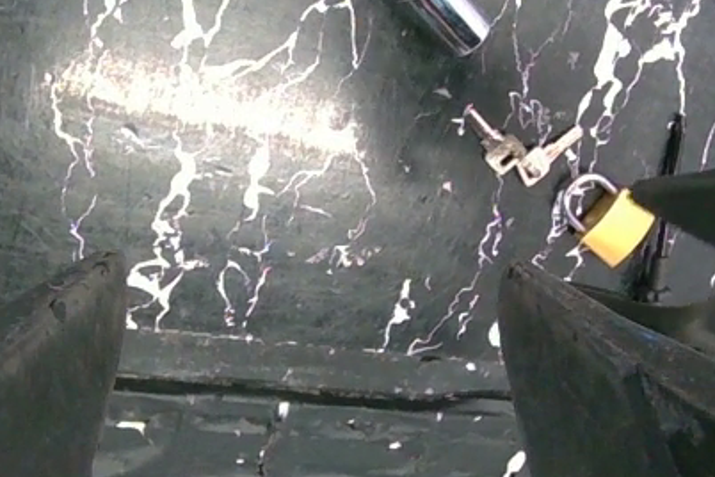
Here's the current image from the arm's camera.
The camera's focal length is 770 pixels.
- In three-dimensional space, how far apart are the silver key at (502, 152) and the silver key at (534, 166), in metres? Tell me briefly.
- Around 0.021 m, point to point.
